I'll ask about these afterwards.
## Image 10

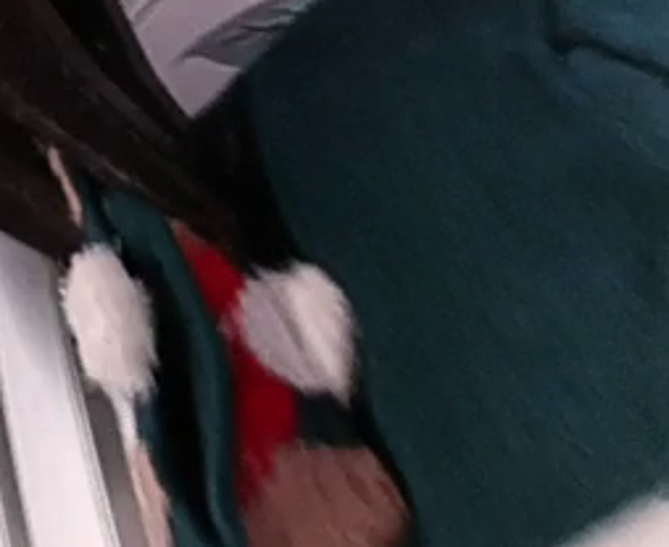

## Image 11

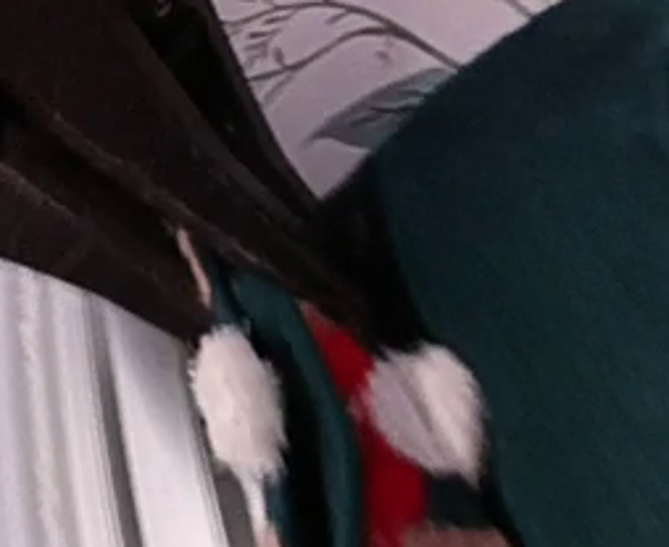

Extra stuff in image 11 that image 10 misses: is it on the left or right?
left

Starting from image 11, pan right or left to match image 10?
right

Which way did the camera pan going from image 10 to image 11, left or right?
left

